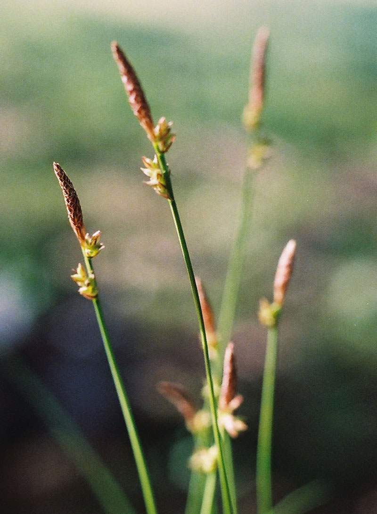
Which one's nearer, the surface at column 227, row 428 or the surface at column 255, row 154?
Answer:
Going with the surface at column 227, row 428.
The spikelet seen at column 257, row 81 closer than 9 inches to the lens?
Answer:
yes
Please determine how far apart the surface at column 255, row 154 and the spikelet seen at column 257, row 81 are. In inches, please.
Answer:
I get 0.5 inches.
